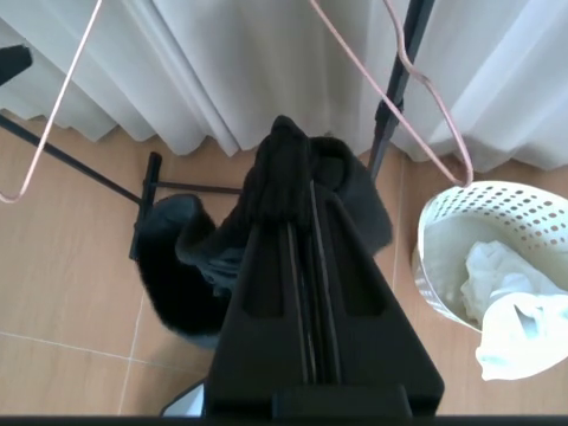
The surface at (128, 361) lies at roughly 1301 millimetres from the camera.
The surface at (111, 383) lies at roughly 1289 millimetres from the camera.
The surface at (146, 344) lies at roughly 1309 millimetres from the camera.
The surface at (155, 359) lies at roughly 1294 millimetres from the camera.
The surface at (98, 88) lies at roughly 1090 millimetres from the camera.
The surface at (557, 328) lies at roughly 874 millimetres from the camera.
